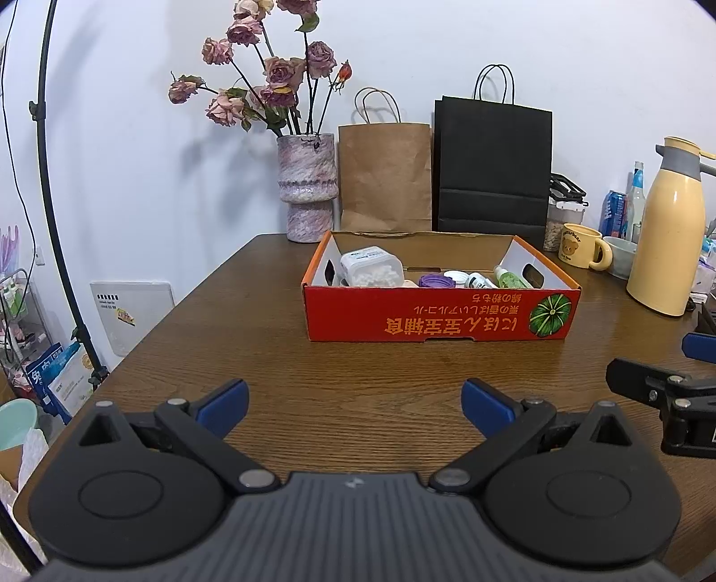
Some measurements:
1. At what distance from the camera does the black paper bag located at x=492, y=170 appear (meters)? Round it.
0.63
2. For this image, determine the depth of the brown paper bag located at x=384, y=175. In meters, please. Round it.
0.71
3. How far away does the yellow mug located at x=581, y=245 sit from the point where this was shot (meters)? Round it.
0.59
4. Where along the depth axis is the green bottle located at x=510, y=278, counting from the camera (meters)? Round it.
0.47
